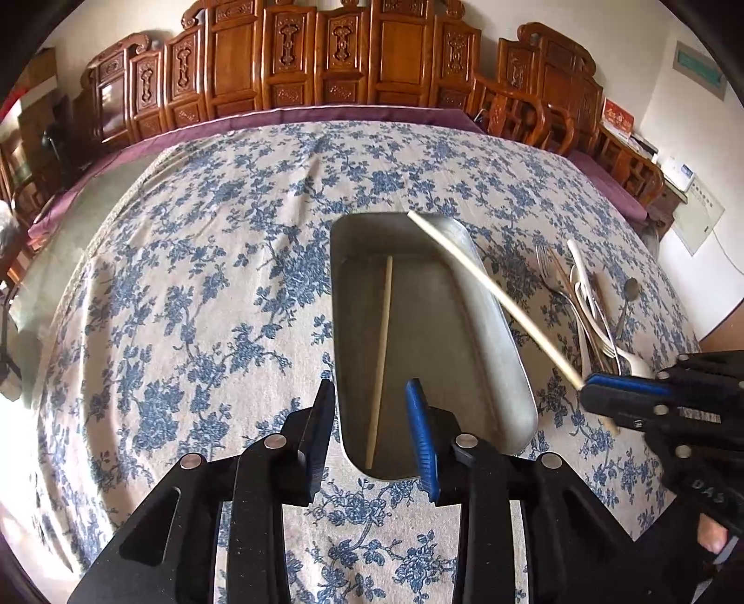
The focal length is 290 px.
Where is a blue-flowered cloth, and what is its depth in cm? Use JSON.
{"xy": [192, 328], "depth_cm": 22.5}
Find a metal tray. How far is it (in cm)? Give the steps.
Position in the image: (450, 338)
Opposite edges: (334, 350), (511, 334)
Apparent span = √((511 - 334)² + (350 - 334)²) = 178 px
Physical span ≈ 13.5 cm
Depth = focal length × physical span / apparent span = 290 × 13.5 / 178 = 22.0 cm
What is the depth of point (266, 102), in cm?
89.8
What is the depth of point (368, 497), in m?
0.17
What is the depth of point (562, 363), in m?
0.13
